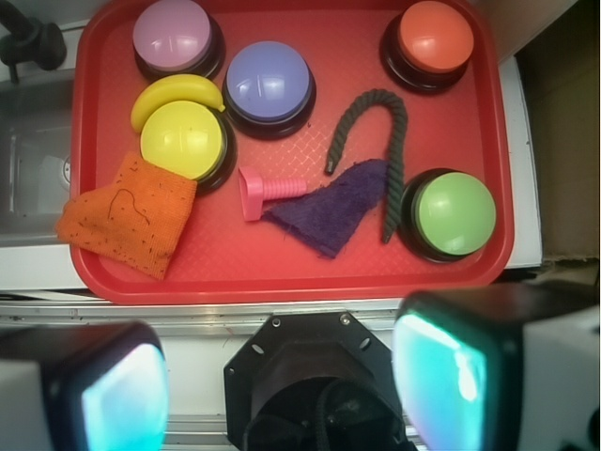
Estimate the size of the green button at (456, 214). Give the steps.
Actual size ~ 7.1 cm
Opposite edges: (456, 172), (456, 255)
Size in the image = 255 - 172 = 83 px
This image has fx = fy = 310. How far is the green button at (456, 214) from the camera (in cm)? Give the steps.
Distance from the camera = focal length * actual size / size in the image = 310 * 7.1 / 83 = 26.5 cm
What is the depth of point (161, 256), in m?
0.266
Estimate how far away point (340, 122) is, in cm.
28.7
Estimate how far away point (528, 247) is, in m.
0.299
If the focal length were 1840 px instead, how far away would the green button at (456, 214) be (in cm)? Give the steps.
Distance from the camera = focal length * actual size / size in the image = 1840 * 7.1 / 83 = 157.4 cm
